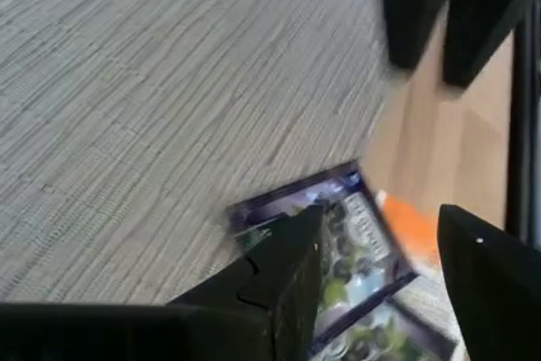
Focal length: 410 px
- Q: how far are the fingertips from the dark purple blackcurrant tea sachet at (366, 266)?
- ~7.9 centimetres
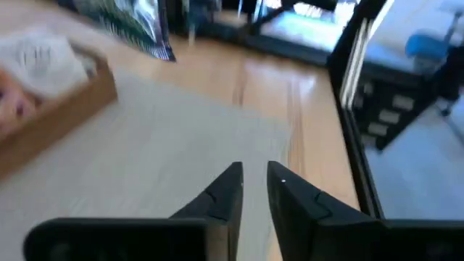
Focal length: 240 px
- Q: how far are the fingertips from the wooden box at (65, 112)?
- ~26.9 centimetres
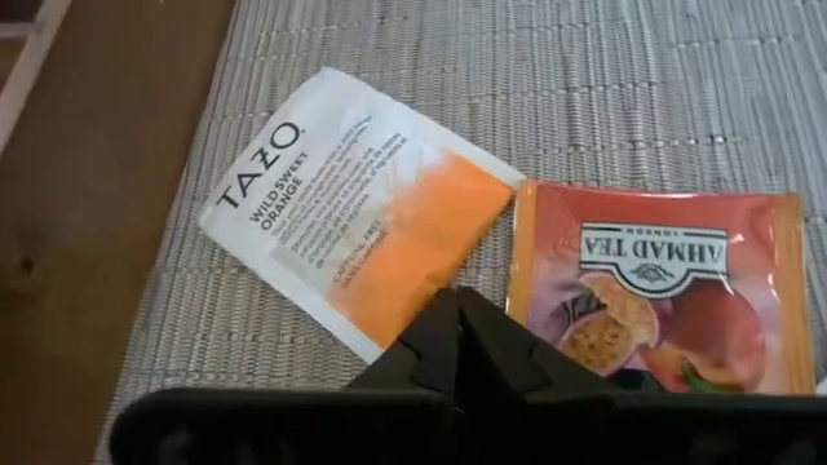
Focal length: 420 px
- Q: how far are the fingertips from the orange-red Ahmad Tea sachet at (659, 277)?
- ~5.2 centimetres
